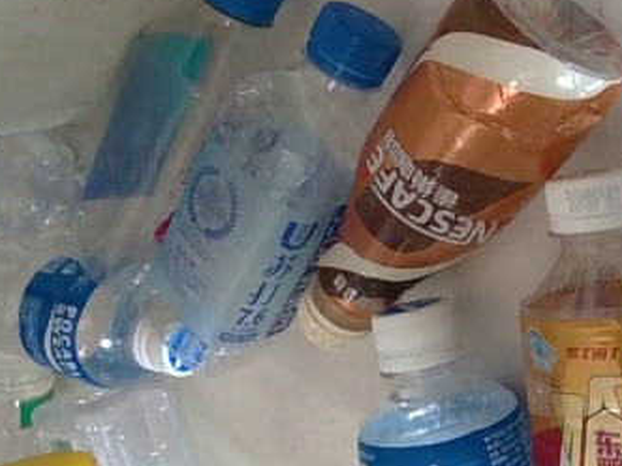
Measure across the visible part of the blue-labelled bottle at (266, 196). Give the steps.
Actual span ≈ 14.4 cm
Opposite edges: (205, 341), (349, 4)
Apparent span = √((349 − 205)² + (341 − 4)²) = 366 px
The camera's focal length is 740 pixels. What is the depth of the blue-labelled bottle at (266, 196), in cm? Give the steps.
Distance = focal length × actual span ÷ apparent span = 740 × 14.4 ÷ 366 = 29.1 cm
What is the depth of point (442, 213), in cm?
23.3
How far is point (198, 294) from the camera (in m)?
0.295
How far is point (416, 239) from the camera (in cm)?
24.3
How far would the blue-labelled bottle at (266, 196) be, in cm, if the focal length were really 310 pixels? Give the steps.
Distance = focal length × actual span ÷ apparent span = 310 × 14.4 ÷ 366 = 12.2 cm
